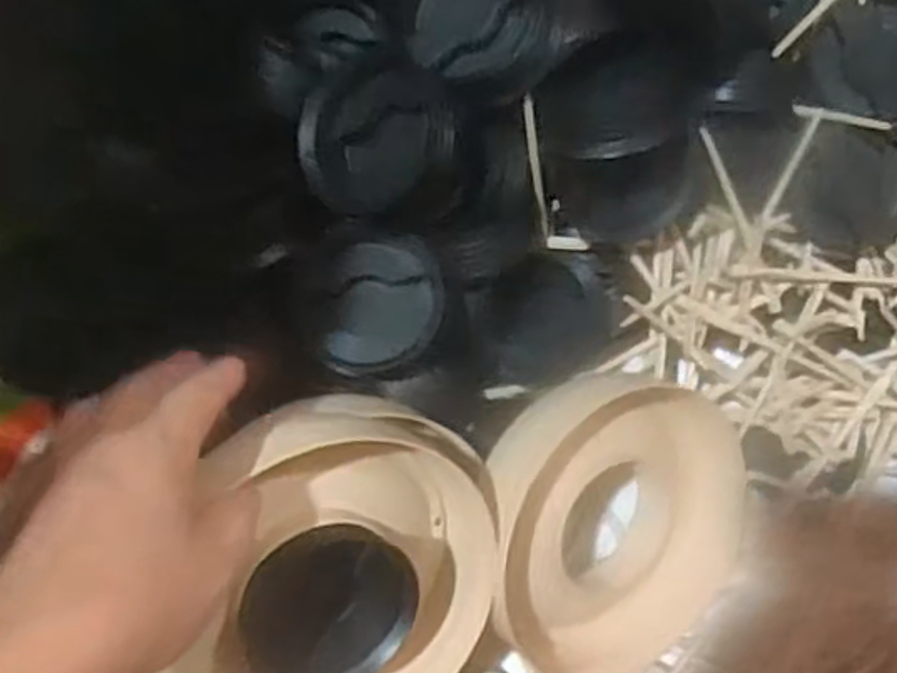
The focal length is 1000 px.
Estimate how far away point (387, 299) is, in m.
0.488
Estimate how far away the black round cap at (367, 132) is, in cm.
47.8
